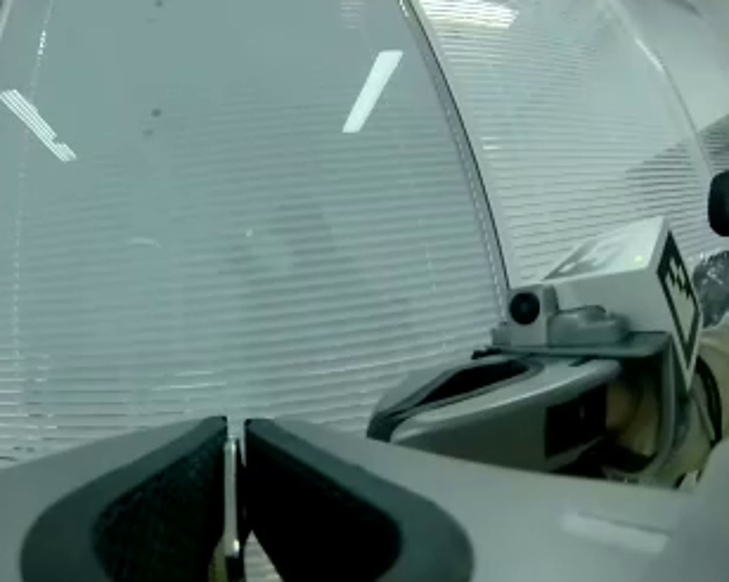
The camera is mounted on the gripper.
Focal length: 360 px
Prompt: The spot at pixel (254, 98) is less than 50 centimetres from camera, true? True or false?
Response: False

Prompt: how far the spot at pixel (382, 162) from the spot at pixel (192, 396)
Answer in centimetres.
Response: I get 62.5 centimetres.

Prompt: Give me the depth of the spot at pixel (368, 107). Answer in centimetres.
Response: Around 78.8 centimetres.

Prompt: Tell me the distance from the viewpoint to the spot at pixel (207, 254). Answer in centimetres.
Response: I'd say 63.9 centimetres.

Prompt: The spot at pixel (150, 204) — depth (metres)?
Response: It's 0.617 metres away.

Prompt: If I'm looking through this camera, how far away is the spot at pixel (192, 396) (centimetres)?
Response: That's 59.8 centimetres.

